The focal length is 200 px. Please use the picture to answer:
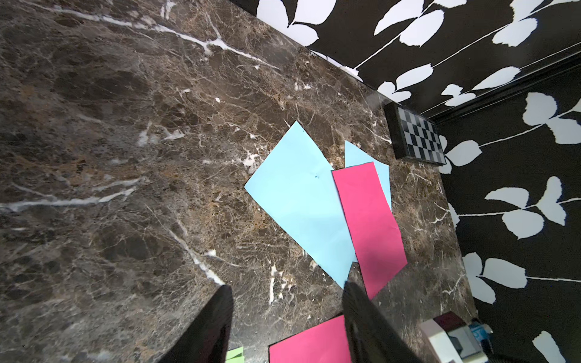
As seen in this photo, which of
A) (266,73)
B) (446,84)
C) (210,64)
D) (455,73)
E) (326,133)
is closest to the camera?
(210,64)

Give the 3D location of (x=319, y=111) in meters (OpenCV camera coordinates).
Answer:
(0.063, -0.114, 0.380)

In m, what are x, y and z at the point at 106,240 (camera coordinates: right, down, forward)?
(-0.148, 0.050, 0.168)

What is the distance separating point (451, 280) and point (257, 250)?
585 millimetres

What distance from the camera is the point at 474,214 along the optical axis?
67.5 centimetres

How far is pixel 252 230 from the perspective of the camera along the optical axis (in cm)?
24.5

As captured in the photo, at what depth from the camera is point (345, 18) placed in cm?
39.4

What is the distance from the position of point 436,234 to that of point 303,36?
0.576 metres

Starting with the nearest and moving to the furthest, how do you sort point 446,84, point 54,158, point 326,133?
point 54,158 < point 326,133 < point 446,84

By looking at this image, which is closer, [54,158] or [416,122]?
[54,158]

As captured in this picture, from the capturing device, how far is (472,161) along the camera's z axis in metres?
0.693

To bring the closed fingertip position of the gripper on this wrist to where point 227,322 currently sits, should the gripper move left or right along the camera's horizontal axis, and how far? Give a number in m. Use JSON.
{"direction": "left", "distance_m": 0.025}

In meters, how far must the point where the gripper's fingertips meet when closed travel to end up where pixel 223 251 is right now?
0.143

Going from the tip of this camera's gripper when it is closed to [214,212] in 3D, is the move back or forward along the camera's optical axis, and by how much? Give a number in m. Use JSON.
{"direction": "forward", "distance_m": 0.129}

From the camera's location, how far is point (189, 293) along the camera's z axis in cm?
19.2

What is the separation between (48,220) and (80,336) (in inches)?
3.29

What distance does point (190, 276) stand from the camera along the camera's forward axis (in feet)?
0.644

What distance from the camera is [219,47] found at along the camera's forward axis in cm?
28.3

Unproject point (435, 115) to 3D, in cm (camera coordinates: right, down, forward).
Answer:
(56.5, -21.4, 76.4)

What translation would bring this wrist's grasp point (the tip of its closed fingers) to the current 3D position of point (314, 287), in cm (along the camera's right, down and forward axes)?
(4.0, 9.2, 18.2)

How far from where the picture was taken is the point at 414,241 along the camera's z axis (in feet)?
1.553

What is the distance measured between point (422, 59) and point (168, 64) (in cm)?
56.4

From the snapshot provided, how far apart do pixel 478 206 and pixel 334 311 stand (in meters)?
0.691

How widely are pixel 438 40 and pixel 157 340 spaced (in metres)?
0.676

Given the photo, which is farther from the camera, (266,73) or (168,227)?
(266,73)

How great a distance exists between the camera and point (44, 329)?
5.47 inches
